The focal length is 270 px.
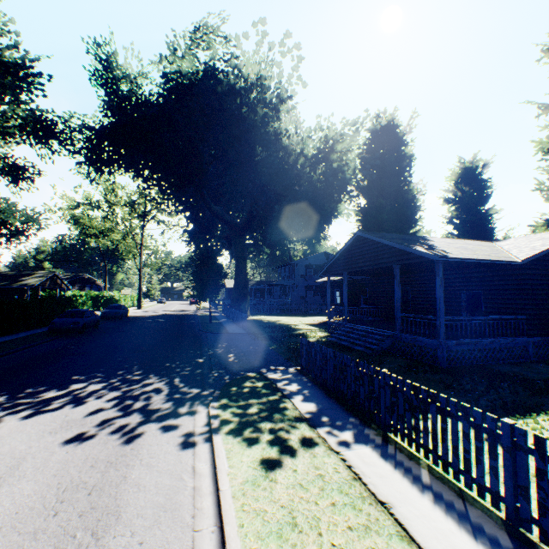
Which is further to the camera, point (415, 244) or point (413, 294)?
point (413, 294)

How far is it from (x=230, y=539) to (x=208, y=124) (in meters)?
28.3

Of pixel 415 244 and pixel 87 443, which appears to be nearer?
pixel 87 443

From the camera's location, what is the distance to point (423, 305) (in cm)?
1839

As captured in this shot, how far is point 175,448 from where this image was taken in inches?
207

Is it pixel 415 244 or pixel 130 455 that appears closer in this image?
pixel 130 455

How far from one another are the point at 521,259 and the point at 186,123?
26294 mm

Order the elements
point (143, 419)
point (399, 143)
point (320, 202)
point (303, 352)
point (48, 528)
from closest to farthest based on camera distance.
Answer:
1. point (48, 528)
2. point (143, 419)
3. point (303, 352)
4. point (399, 143)
5. point (320, 202)

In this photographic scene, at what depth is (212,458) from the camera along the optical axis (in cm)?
494

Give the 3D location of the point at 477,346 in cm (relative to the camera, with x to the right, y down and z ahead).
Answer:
(873, 312, 1181)

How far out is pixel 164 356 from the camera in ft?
41.7

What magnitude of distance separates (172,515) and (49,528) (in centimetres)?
147

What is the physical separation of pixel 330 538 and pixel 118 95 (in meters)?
31.9

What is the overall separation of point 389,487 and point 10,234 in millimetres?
57743

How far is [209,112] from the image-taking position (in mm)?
23672

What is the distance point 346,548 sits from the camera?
3082 mm

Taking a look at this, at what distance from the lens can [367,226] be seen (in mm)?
25188

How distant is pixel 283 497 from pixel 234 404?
11.3 ft

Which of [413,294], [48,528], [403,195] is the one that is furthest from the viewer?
[403,195]

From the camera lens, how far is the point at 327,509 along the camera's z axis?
3.63 m

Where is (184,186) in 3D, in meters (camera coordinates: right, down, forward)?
(-8.38, -8.14, 25.41)

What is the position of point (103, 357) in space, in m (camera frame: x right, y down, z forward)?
(-7.78, 3.76, 12.48)

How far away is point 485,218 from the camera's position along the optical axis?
87.9 feet
